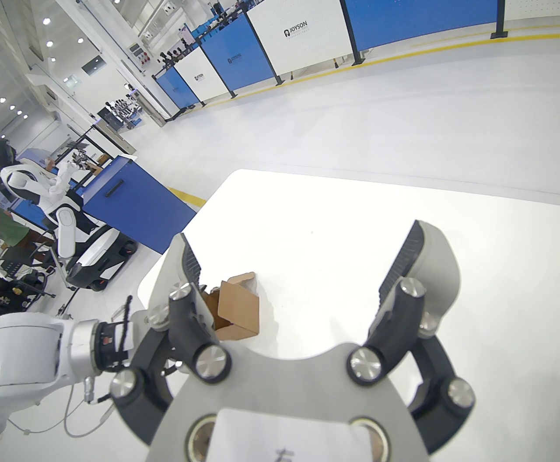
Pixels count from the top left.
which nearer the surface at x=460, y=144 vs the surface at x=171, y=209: The surface at x=460, y=144
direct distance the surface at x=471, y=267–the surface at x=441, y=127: 159cm
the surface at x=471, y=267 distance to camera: 35cm
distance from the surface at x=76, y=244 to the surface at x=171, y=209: 167cm
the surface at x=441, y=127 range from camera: 150cm
